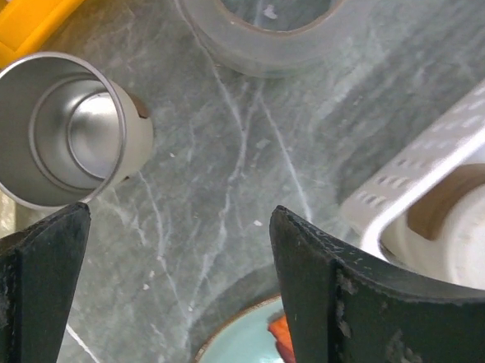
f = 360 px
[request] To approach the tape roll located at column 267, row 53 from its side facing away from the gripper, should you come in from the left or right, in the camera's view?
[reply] right
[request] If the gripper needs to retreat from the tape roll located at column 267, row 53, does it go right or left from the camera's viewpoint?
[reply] left
